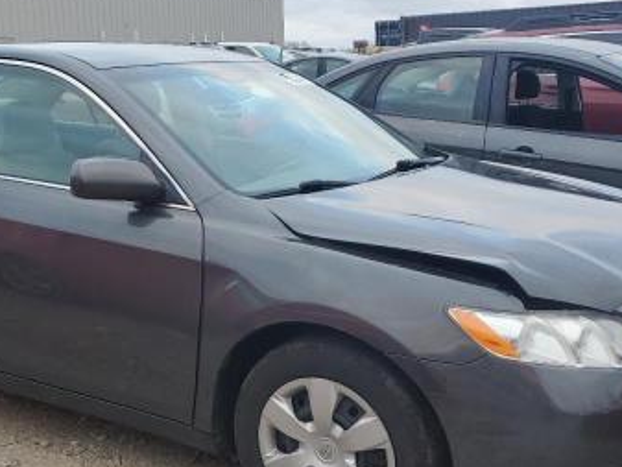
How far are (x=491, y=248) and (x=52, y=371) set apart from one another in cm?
166

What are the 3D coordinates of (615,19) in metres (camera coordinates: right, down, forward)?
(2.77, -1.95, 9.05)

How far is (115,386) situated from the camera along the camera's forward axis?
10.6 ft

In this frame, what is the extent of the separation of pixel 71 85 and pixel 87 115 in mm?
157

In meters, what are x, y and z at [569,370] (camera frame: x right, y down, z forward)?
(0.69, 0.37, 2.59)

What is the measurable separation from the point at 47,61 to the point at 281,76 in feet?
3.47

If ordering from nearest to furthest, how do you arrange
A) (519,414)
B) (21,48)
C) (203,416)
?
(519,414), (203,416), (21,48)

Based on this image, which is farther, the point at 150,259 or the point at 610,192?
the point at 610,192

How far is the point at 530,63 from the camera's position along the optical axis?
5.69m

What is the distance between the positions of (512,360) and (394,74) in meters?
3.82

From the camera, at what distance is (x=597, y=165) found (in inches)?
213

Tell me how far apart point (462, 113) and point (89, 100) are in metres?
2.98

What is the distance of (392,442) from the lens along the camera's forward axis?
2.73 metres

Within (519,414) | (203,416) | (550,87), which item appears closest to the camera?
(519,414)

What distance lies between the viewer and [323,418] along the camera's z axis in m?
2.84

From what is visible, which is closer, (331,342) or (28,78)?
(331,342)

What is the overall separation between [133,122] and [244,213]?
0.57m

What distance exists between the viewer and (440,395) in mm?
2664

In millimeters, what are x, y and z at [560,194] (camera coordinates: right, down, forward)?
(894, -136, 3506)

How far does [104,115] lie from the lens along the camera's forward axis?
3.33 meters

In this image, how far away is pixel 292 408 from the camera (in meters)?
2.91

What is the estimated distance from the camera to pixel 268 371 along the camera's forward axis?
292 cm

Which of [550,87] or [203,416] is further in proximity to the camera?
[550,87]
